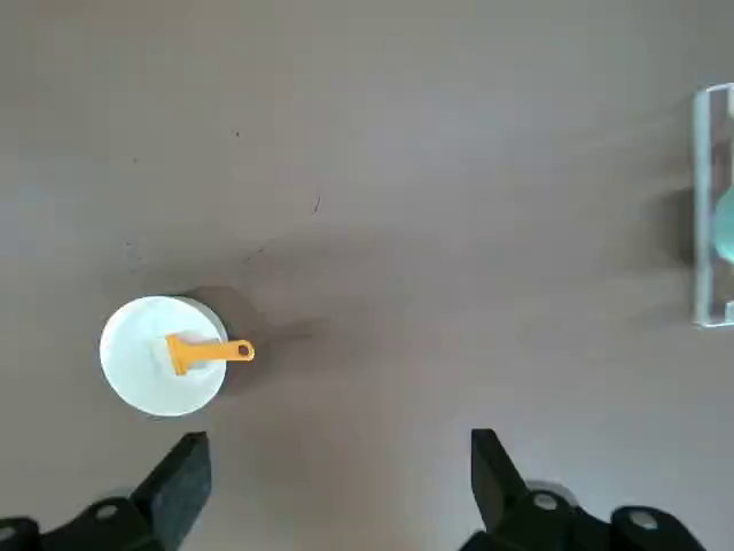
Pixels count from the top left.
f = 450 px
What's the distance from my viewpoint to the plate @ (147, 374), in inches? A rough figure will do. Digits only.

18

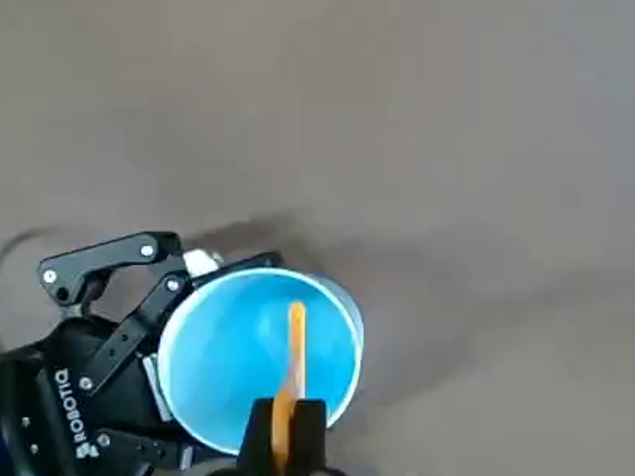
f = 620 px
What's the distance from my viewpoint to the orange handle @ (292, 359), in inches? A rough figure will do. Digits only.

6

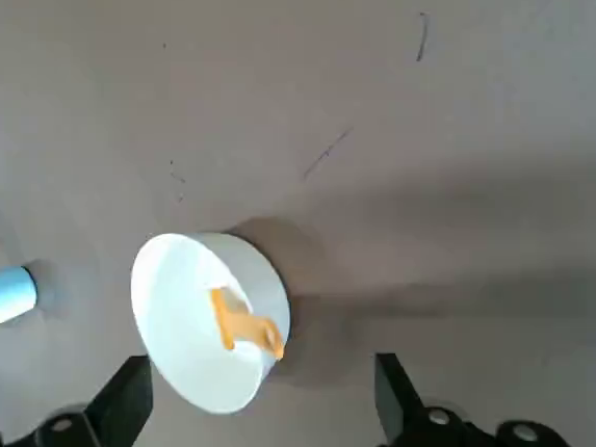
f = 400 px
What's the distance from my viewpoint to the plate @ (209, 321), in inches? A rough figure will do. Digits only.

12

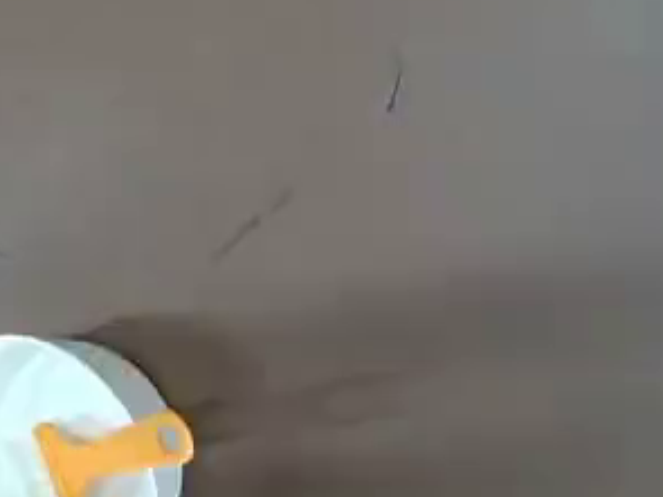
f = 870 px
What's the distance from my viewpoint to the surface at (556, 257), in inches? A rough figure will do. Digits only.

12

